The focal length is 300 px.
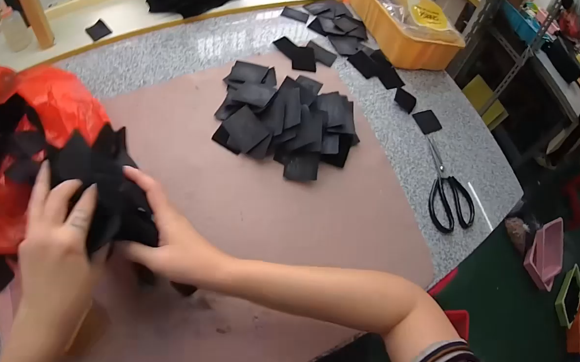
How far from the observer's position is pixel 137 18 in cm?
54.0

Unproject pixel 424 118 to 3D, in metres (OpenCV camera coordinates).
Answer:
(0.299, -0.126, 0.595)

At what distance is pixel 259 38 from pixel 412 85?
0.37 m

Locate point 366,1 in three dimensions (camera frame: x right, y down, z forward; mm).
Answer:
(212, -433, 635)

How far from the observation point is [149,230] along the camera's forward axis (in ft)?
0.88

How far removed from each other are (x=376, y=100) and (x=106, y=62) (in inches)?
22.13

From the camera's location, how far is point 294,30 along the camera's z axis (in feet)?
2.04

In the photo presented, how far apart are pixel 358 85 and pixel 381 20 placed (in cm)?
19.3

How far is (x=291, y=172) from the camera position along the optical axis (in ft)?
1.49

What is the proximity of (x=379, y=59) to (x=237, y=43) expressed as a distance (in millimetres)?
326

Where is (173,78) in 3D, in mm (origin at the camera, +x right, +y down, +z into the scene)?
(-215, -192, 505)

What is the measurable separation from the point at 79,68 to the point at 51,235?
1.526ft

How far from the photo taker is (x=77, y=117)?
33.7 cm

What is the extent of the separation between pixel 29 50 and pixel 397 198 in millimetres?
877

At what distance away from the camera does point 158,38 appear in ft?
1.78

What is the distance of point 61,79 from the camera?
34.7cm

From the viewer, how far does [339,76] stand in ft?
1.92

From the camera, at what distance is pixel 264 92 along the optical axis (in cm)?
47.4
